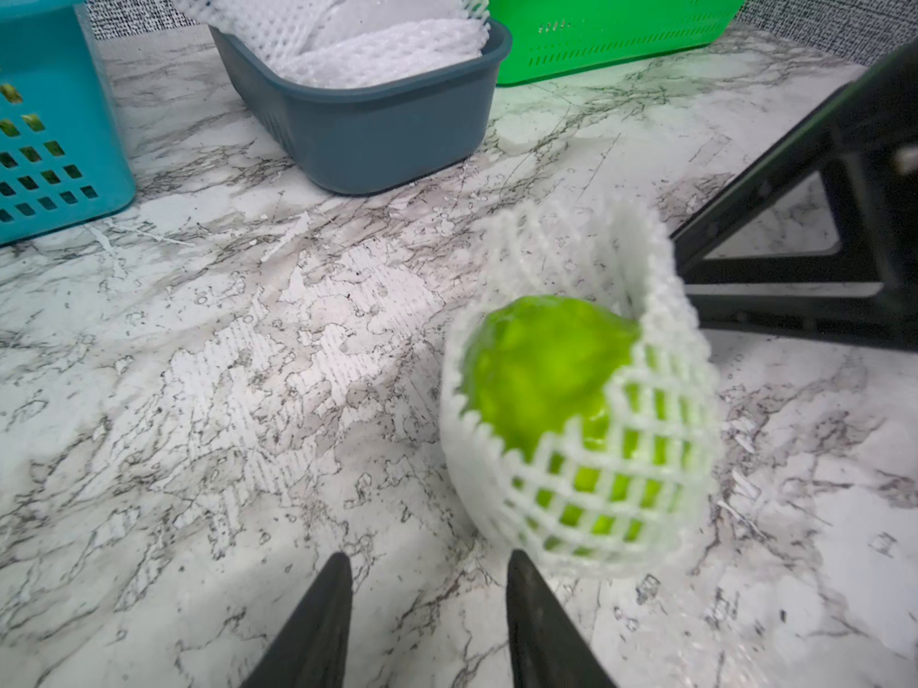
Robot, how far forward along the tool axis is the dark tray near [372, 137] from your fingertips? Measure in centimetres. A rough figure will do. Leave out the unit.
19
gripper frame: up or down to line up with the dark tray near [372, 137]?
up
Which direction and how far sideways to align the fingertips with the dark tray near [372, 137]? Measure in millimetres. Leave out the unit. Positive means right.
-28
